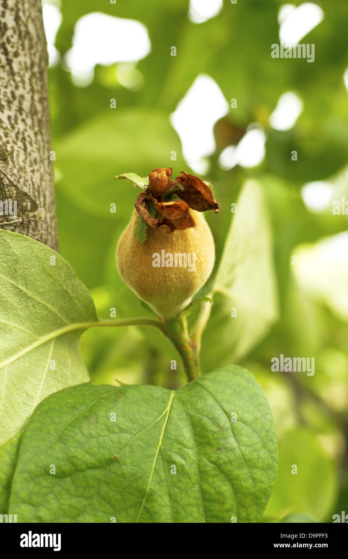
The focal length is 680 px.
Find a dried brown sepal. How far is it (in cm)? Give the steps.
Location: (174, 208)
Endpoints: (135, 204), (213, 196)
Size in pixels = √((213 − 135)² + (204 − 196)²) = 78 px
Physical size ≈ 2.0 cm
Distance from the camera = focal length × physical size ÷ size in pixels = 680 × 2.0 ÷ 78 = 17.4 cm
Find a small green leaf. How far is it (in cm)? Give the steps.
Location: (150, 453)
Endpoints: (0, 466), (275, 439)
Size in pixels = √((275 − 0)² + (466 − 439)²) = 276 px
Physical size ≈ 7.2 cm
Distance from the camera = focal length × physical size ÷ size in pixels = 680 × 7.2 ÷ 276 = 17.7 cm
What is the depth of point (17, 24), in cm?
19.6
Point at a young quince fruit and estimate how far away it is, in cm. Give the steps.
Location: (168, 241)
Endpoints: (159, 315), (170, 169)
Size in pixels = √((170 − 159)² + (315 − 169)²) = 146 px
Physical size ≈ 3.9 cm
Distance from the camera = focal length × physical size ÷ size in pixels = 680 × 3.9 ÷ 146 = 18.2 cm
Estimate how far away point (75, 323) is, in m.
0.198
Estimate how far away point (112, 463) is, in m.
0.172
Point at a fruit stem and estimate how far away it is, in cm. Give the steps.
Location: (183, 345)
Endpoints: (172, 318), (196, 378)
Size in pixels = √((196 − 172)² + (378 − 318)²) = 65 px
Physical size ≈ 2.0 cm
Distance from the camera = focal length × physical size ÷ size in pixels = 680 × 2.0 ÷ 65 = 20.9 cm
